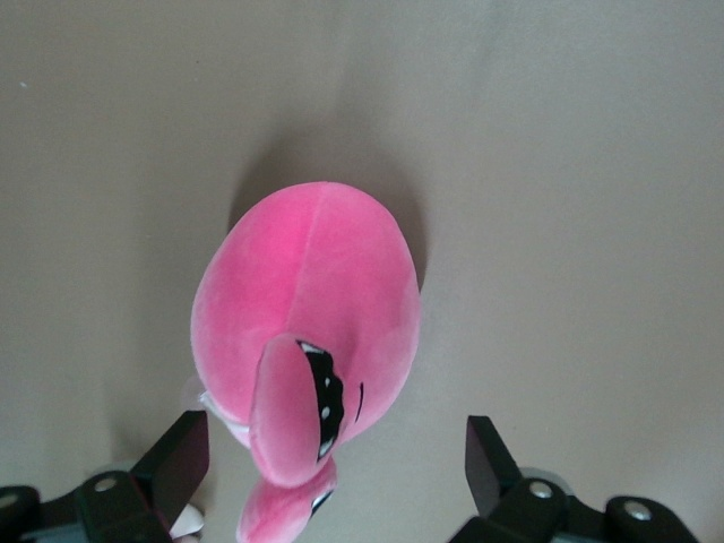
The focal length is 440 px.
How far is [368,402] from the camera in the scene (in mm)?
251

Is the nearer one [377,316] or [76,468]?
[377,316]

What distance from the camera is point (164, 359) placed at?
411 mm

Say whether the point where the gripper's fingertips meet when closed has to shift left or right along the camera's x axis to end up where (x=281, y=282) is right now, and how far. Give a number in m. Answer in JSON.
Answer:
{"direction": "left", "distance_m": 0.033}

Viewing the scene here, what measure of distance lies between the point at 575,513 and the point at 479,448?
0.033 metres

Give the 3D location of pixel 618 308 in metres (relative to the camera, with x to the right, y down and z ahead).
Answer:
(0.192, 0.024, 0.330)

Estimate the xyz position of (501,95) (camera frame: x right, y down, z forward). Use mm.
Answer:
(90, -119, 287)

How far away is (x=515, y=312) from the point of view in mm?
344

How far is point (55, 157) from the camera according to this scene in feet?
1.145

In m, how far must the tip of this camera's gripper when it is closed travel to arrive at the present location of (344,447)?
0.278

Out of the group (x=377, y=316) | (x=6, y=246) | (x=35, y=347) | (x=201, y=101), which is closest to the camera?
(x=377, y=316)

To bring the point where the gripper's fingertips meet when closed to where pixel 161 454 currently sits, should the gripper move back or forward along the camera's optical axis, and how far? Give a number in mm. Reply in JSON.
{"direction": "back", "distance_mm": 42}

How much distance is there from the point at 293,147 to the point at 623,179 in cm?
23.1

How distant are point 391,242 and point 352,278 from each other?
0.043m

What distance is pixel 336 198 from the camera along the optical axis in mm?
258

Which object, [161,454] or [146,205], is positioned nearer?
[161,454]

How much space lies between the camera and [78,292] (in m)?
0.396

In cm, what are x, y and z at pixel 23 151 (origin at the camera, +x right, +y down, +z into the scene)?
(-27.6, -10.1, 35.0)

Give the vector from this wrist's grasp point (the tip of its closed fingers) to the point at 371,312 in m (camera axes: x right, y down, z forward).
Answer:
(0.014, -0.043, 0.070)

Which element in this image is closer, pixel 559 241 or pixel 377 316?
pixel 377 316

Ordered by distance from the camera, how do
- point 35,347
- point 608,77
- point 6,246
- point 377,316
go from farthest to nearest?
point 35,347
point 6,246
point 608,77
point 377,316

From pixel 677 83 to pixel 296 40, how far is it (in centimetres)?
24.3

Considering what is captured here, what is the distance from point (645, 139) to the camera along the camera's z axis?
0.284 meters

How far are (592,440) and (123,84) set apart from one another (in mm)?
474

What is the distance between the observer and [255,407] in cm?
17.3

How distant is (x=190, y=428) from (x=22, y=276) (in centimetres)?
37.1

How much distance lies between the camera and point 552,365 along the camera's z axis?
35.7 centimetres
